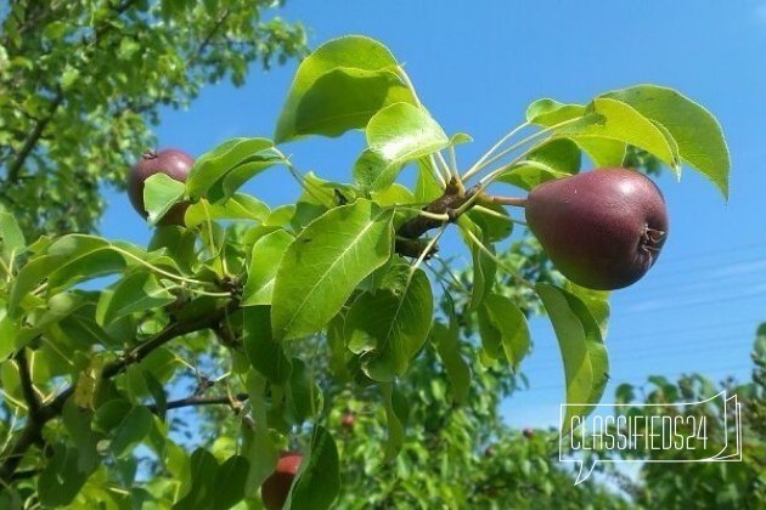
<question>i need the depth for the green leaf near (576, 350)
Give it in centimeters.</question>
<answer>69</answer>
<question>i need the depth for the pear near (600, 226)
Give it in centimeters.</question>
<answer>64</answer>
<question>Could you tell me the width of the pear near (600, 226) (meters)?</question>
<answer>0.05</answer>
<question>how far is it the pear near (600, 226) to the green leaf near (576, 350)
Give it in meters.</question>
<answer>0.07</answer>
